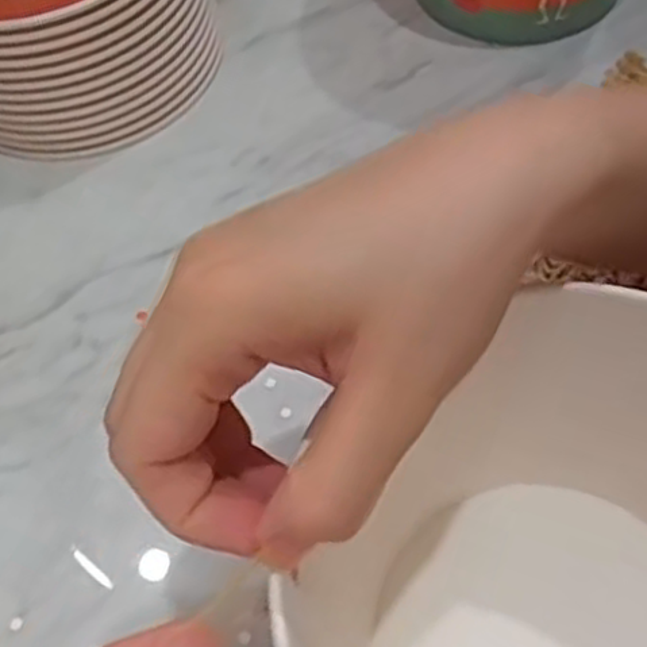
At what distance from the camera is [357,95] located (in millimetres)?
513

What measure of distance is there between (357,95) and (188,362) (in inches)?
13.12

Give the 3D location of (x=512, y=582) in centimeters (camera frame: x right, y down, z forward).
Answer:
(7.4, 9.9, 35.6)

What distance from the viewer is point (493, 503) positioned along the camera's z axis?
14.61 inches

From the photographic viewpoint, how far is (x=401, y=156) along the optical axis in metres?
0.228

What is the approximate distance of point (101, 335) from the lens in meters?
0.449

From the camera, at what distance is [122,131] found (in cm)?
50.8

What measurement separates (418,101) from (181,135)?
0.134 metres

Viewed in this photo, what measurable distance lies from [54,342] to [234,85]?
183mm

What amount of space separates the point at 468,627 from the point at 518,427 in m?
0.082

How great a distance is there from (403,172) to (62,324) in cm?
27.7

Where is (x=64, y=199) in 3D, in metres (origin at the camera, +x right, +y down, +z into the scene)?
(-0.136, -0.067, 0.491)

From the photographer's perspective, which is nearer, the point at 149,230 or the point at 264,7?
the point at 149,230

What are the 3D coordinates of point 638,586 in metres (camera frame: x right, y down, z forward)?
(0.121, 0.099, 0.350)

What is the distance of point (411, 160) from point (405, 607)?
0.196 metres

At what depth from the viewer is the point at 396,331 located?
0.216 m

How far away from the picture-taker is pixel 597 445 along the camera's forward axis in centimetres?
37.1

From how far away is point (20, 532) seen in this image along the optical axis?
403mm

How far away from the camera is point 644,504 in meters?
0.365
